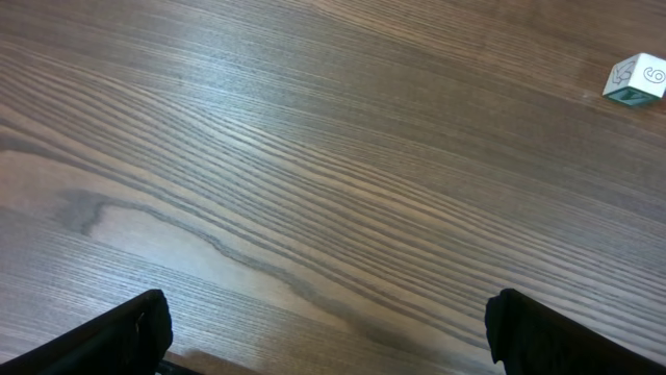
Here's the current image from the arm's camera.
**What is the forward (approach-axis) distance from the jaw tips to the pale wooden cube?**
Estimated 0.219 meters.

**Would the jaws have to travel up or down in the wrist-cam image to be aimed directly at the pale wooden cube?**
It has to go up to point at the pale wooden cube.

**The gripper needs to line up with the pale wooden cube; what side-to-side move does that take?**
0.252 meters right to line up with the pale wooden cube.

